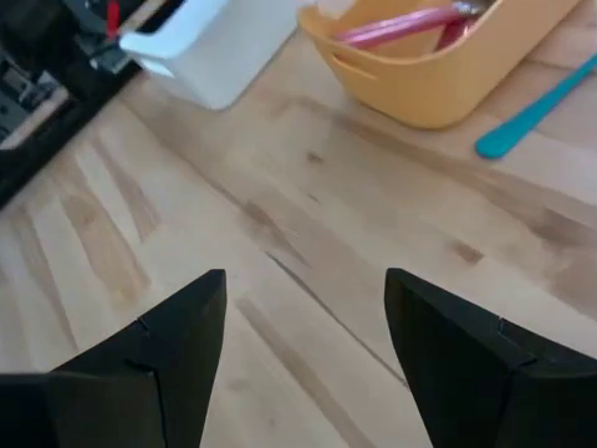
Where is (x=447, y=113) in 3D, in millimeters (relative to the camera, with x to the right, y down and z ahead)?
(98, -73, 275)

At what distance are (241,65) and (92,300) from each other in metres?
0.270

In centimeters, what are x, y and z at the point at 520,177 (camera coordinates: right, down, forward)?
(13.5, -2.9, 25.4)

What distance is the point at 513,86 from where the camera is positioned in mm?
288

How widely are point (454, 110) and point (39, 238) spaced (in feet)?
1.520

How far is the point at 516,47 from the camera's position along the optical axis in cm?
26.7

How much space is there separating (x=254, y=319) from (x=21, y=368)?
0.814 ft

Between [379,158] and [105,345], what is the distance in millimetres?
269

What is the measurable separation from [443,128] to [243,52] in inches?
8.54

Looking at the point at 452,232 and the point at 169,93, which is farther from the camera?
the point at 169,93

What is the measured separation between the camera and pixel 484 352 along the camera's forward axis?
0.228 ft

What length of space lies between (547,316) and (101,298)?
0.343m

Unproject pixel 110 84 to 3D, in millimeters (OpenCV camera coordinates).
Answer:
(-265, -197, 555)

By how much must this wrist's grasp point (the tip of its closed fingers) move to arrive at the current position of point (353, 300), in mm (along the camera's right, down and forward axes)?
(30, 30, 150)

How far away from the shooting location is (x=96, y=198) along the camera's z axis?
45.3 centimetres

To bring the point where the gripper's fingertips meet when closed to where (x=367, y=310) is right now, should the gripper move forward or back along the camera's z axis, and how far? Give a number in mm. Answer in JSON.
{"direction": "forward", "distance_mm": 143}

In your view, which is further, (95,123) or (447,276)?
(95,123)

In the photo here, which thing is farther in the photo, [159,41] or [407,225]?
[159,41]

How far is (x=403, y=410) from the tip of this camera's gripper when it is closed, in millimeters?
143

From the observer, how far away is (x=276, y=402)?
0.813 feet

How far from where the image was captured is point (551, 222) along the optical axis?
234mm

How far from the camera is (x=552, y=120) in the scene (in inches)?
10.38

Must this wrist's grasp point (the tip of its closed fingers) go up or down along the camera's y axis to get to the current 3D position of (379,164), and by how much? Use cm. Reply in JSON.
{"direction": "up", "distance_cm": 6.2}

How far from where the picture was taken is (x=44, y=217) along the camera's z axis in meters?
0.485

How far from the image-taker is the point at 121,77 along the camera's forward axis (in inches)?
22.08

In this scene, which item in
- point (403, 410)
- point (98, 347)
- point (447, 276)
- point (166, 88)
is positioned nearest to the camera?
point (98, 347)

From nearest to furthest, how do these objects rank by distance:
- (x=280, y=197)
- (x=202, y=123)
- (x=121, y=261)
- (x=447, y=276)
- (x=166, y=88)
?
(x=447, y=276), (x=280, y=197), (x=121, y=261), (x=202, y=123), (x=166, y=88)
